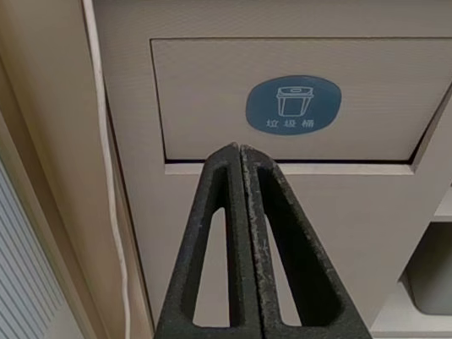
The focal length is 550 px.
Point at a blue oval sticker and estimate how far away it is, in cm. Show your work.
Pixel: (295, 102)
Endpoints: (246, 105), (340, 105)
Size in pixels = 340 − 246 = 94 px
True size ≈ 10.0 cm
Distance = focal length × true size / size in pixels = 550 × 10.0 / 94 = 58.5 cm
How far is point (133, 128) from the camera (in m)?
0.60
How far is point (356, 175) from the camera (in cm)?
66.2
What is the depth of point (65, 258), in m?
0.66
